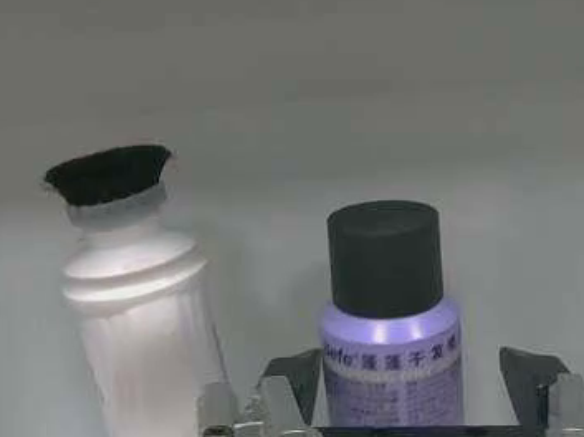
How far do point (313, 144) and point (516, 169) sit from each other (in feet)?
0.256

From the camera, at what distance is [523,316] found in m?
0.228

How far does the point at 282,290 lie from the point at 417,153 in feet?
0.241

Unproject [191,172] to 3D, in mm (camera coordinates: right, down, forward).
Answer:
(-35, -16, 209)

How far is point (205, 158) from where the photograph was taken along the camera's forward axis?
20.8 cm

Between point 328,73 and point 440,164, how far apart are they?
5.3cm

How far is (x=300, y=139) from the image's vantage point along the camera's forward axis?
206 mm

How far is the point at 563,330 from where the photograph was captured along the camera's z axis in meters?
0.230

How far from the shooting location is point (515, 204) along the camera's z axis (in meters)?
0.214

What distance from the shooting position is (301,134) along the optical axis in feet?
0.674

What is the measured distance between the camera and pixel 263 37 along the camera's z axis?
0.195 meters

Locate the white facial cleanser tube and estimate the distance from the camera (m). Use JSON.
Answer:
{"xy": [144, 312], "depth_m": 0.151}

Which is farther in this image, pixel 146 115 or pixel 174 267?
pixel 146 115

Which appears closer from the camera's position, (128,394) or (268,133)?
(128,394)

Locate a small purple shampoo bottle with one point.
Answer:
[392,351]

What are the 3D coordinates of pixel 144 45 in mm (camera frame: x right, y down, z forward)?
(-48, -57, 195)

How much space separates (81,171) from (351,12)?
0.102 meters

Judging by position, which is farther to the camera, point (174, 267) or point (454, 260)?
point (454, 260)

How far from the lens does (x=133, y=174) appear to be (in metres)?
0.148
